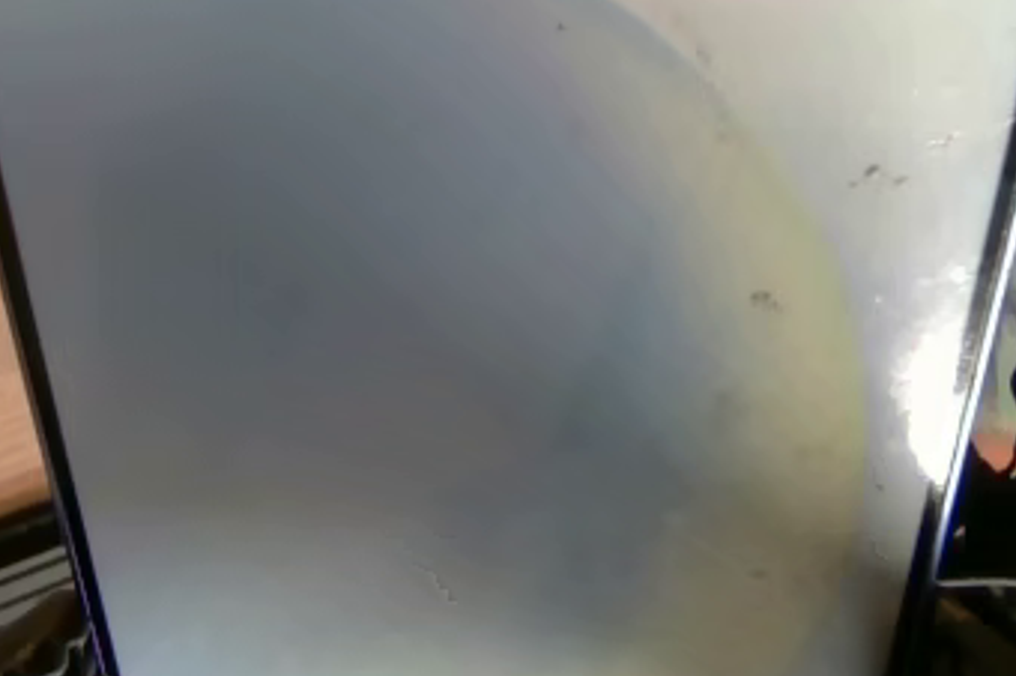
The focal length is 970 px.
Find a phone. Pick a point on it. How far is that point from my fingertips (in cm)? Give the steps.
Where the fingertips would meet: pixel (449, 648), depth ≈ 9.5 cm
Phone: pixel (500, 73), depth ≈ 6.6 cm
Forward = object depth - fingertip depth = 6.6 - 9.5 = -2.9 cm
Right of the fingertips ≈ 0.4 cm
Down from the fingertips ≈ -5.0 cm
Total distance = √(forward² + right² + down²) = √((-2.9)² + 0.4² + (-5.0)²) = 5.8 cm
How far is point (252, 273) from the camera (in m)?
0.074
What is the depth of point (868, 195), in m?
0.069
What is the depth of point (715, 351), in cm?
7.5
